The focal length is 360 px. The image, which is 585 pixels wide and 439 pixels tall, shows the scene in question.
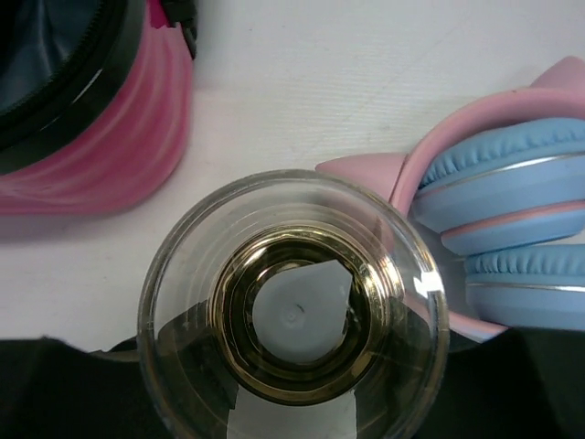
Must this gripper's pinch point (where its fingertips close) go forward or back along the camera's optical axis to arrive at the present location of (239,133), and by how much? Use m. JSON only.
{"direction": "forward", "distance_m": 0.082}

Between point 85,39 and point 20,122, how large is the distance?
33mm

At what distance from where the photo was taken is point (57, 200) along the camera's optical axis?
17.3 cm

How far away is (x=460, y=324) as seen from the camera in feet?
0.533

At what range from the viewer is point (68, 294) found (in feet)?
0.687

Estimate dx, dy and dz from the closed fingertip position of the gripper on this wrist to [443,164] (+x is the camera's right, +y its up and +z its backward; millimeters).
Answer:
(72, 51, -23)

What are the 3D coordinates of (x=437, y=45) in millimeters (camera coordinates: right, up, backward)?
(97, 122, -245)

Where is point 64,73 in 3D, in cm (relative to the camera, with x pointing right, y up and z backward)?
(-7.4, 4.7, -11.3)

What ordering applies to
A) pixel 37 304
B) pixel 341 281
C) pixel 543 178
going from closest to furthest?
pixel 341 281 < pixel 543 178 < pixel 37 304

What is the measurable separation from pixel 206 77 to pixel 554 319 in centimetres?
23.4

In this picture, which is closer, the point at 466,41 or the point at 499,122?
the point at 499,122

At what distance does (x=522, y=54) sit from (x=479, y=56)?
0.030 metres

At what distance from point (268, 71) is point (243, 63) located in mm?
18

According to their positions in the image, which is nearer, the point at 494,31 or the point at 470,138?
the point at 470,138

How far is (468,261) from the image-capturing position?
0.181 m

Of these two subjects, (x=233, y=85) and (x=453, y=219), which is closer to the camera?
(x=453, y=219)

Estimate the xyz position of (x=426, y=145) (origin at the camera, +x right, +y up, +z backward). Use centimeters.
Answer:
(6.4, 3.7, -17.6)

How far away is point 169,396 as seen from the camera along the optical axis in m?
0.062

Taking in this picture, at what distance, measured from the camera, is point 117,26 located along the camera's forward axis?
0.397 feet

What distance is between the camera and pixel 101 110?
129 mm

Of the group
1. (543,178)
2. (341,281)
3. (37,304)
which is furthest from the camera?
(37,304)

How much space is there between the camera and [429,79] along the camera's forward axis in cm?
24.0

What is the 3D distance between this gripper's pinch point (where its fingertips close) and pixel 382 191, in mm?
64

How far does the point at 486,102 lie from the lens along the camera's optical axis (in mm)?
181

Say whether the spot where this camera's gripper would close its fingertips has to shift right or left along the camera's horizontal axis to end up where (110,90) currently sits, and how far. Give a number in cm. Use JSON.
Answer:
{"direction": "left", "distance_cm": 6.4}

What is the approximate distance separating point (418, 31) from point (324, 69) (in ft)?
0.239

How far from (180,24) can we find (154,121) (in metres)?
0.059
